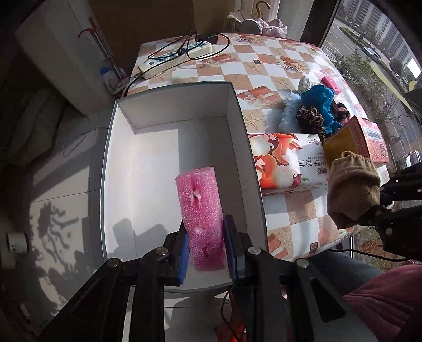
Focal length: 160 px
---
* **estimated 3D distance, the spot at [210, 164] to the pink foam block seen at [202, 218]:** 20.4cm.
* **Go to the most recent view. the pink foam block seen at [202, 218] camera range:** 9.3cm.
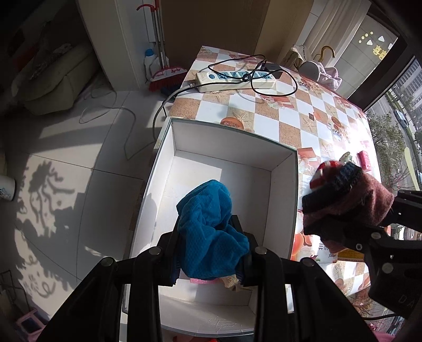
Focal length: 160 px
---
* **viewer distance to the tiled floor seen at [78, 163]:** 84.0cm.
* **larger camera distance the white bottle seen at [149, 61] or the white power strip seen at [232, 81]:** The white bottle.
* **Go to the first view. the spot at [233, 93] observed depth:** 22.2cm.
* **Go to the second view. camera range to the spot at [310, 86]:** 42.4cm.
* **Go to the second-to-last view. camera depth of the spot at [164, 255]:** 7.5cm.
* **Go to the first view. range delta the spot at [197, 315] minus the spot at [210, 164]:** 38.1cm.
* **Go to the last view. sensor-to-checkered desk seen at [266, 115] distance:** 35.7cm.
